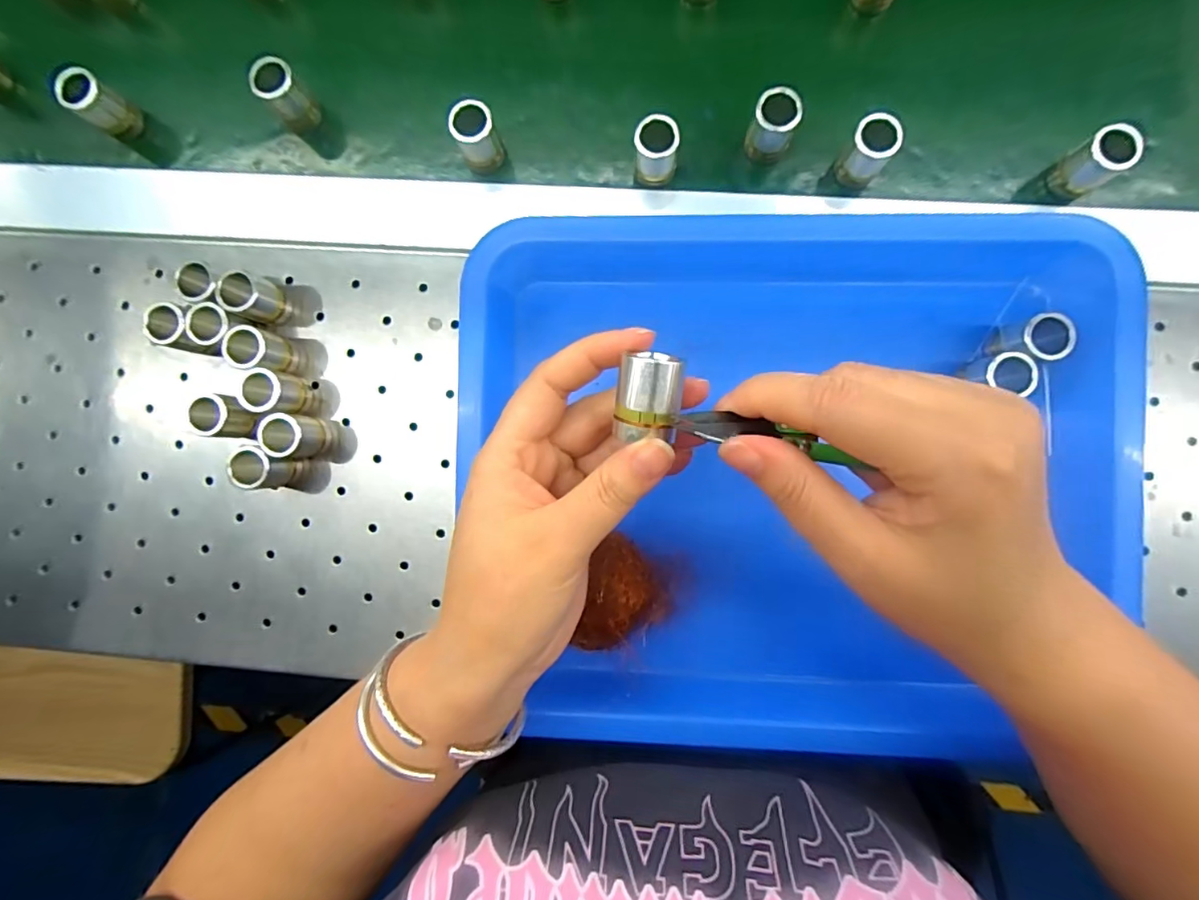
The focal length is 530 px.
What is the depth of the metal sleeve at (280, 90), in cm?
29.4
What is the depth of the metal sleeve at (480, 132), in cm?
28.8
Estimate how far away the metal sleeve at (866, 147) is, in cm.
27.6
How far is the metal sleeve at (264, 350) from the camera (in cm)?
28.6
